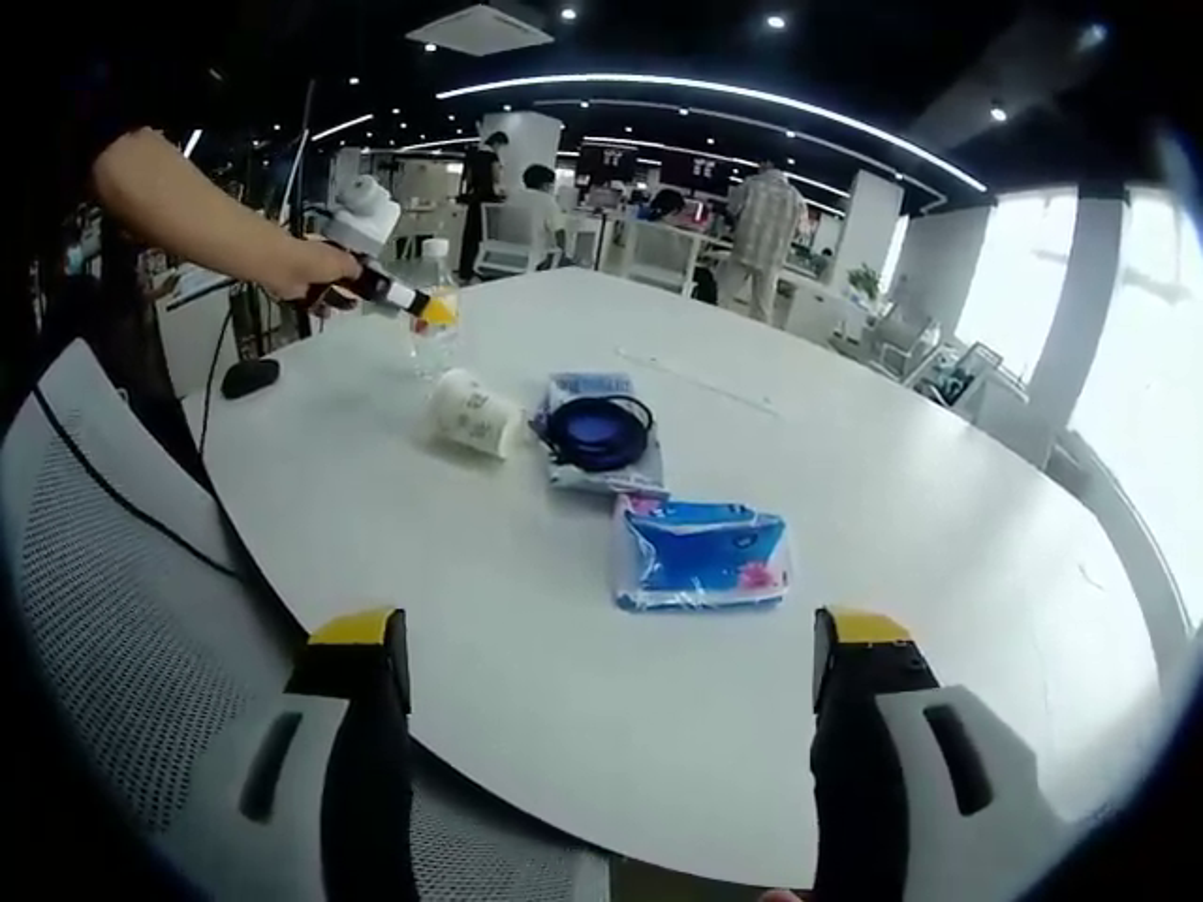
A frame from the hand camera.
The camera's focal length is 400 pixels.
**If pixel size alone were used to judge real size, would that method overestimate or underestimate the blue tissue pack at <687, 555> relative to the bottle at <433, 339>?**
overestimate

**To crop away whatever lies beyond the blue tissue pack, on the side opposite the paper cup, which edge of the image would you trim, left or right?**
right

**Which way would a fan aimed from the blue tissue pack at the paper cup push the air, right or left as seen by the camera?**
left

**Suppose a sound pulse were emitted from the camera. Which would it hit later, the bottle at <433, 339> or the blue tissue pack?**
the bottle

